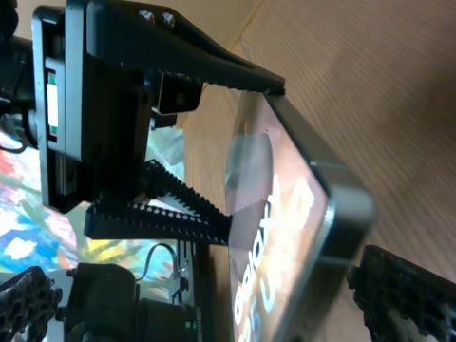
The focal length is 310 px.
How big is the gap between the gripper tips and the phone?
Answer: Measured from the fingertips, the phone is 44 millimetres away.
